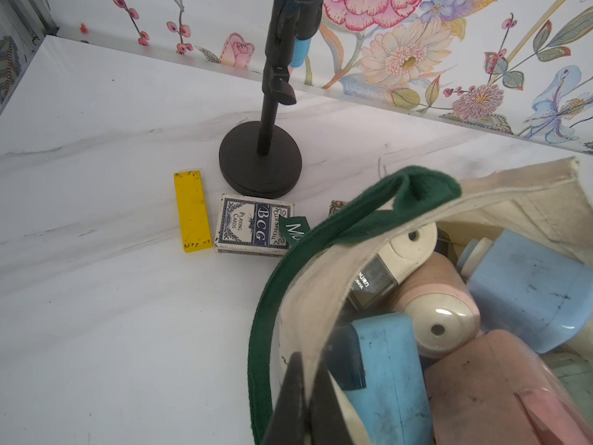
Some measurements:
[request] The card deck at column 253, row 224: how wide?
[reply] About 7.1 centimeters.
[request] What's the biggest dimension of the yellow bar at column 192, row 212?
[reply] About 9.3 centimeters.
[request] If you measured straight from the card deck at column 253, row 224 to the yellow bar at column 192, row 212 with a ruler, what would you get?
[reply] About 7.0 centimeters.
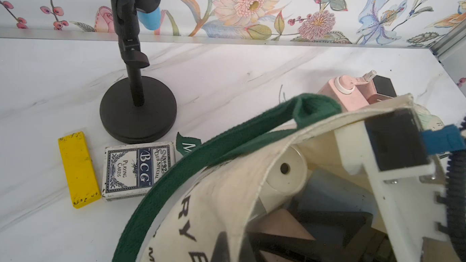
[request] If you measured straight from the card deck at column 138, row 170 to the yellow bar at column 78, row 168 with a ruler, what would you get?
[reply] About 7.4 centimeters.
